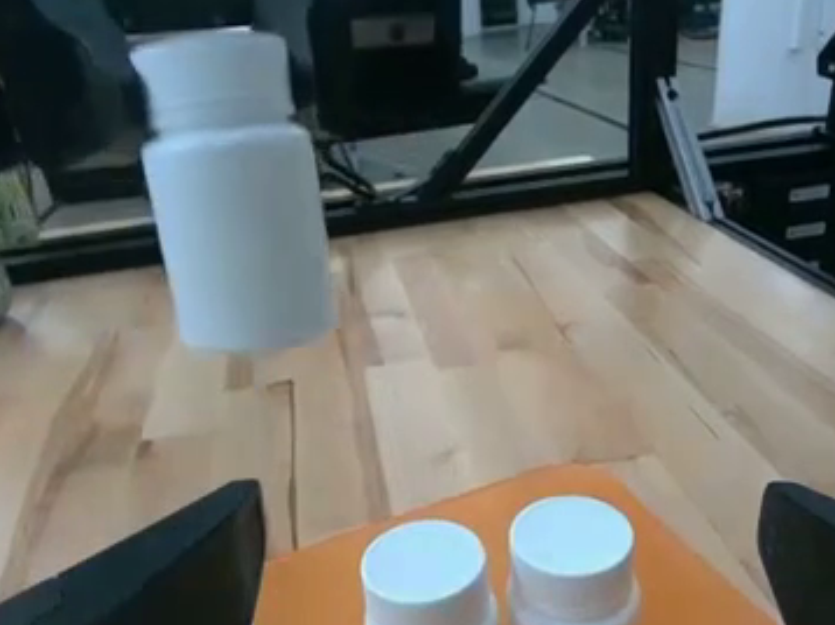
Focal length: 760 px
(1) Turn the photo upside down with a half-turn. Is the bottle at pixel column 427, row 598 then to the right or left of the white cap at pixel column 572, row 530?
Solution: right
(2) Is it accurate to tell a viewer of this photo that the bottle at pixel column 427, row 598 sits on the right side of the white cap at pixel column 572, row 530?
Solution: no
